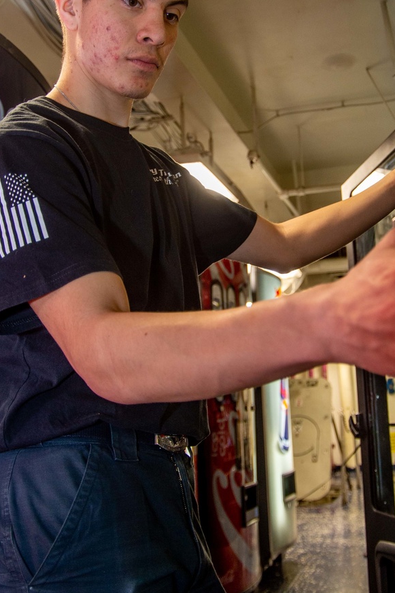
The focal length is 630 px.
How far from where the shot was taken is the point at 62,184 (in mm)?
939

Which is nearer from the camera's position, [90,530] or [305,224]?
[90,530]

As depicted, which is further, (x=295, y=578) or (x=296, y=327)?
(x=295, y=578)

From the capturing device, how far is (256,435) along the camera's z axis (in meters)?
4.46

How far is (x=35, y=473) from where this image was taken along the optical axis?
0.98 meters

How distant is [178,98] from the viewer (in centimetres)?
463

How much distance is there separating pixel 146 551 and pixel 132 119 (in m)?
4.25

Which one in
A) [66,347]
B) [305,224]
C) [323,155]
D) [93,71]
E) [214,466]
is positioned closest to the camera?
[66,347]

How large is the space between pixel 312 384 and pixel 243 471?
4406 millimetres

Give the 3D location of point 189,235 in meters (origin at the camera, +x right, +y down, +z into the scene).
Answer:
(-0.02, -0.13, 1.32)

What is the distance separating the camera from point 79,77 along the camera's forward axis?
1.21m

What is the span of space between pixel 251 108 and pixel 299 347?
5.53 meters

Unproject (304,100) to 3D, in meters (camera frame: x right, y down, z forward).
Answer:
(0.99, -1.82, 5.64)

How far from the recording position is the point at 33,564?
0.97 meters

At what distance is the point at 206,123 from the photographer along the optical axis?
204 inches

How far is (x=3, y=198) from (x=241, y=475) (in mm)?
3343

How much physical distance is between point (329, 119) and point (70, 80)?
5.27 metres

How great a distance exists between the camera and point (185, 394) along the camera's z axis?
679 mm

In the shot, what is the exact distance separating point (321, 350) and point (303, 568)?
4.77m

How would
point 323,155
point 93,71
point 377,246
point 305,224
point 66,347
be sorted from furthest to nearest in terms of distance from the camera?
1. point 323,155
2. point 305,224
3. point 93,71
4. point 66,347
5. point 377,246

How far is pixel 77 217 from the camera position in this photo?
0.91 metres

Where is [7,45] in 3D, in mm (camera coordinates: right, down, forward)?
(-686, -905, 2203)

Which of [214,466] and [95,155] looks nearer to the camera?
[95,155]
